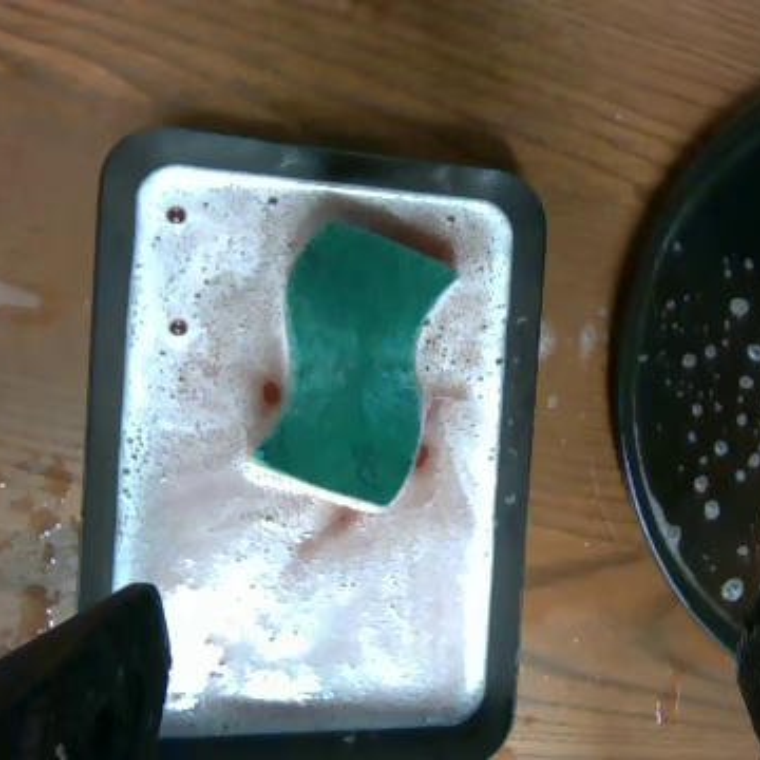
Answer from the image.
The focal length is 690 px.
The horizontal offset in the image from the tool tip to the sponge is 5 centimeters left.
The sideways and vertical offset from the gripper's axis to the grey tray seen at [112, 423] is 15 centimeters left and 7 centimeters down.
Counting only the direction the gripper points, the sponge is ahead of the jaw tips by 20 centimeters.
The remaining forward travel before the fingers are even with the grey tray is 19 centimeters.
